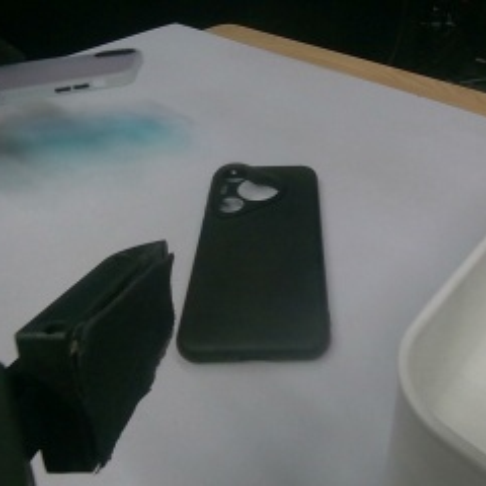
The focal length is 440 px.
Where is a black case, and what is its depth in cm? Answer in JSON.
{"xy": [256, 264], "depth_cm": 25.6}
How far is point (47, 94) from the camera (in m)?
0.325
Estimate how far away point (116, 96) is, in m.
0.456
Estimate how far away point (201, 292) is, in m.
0.241
